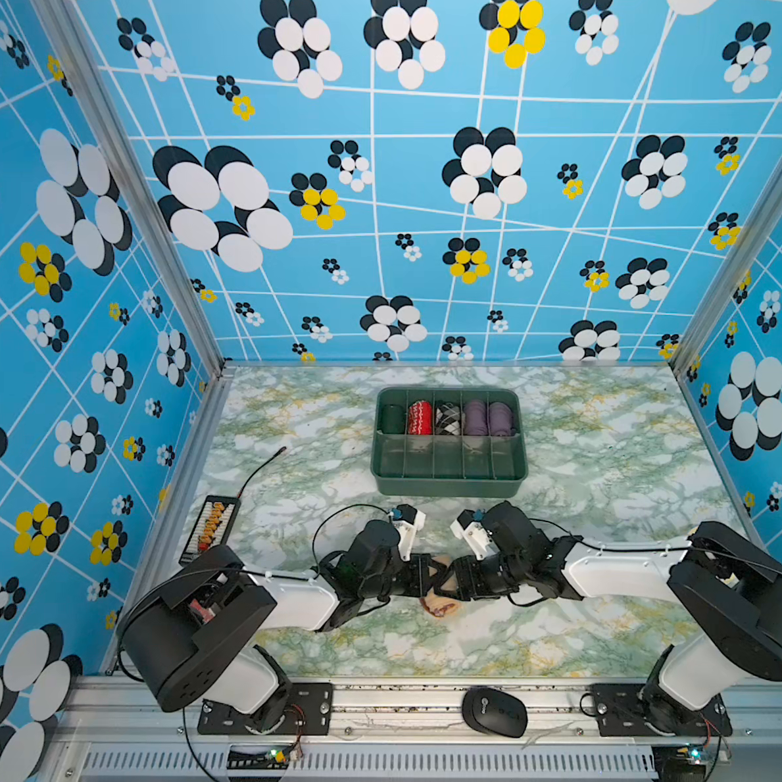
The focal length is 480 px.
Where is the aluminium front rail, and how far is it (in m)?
(111, 729), 0.738 m
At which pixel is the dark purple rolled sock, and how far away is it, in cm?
(500, 413), 104.6 cm
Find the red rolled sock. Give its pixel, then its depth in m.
(421, 413), 1.049 m
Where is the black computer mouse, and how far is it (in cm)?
(487, 709), 72.7 cm
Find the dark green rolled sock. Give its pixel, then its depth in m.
(393, 417), 1.050 m
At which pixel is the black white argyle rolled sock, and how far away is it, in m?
(447, 414), 1.044 m
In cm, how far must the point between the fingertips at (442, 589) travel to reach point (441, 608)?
3.5
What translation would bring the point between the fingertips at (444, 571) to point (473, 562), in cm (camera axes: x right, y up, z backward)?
4.3, 4.1, 7.7
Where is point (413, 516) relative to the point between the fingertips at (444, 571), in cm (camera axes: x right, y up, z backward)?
-5.6, 10.5, 3.3
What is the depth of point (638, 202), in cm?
94.3
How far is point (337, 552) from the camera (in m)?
0.72
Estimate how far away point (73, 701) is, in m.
0.78
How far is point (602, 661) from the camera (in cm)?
79.8
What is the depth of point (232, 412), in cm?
113.3
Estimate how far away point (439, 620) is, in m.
0.84
